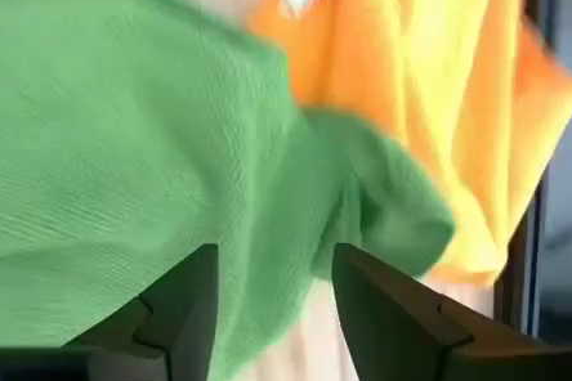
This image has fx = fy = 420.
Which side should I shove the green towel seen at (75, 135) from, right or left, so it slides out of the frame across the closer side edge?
right
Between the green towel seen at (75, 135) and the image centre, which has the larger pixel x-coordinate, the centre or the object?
the centre
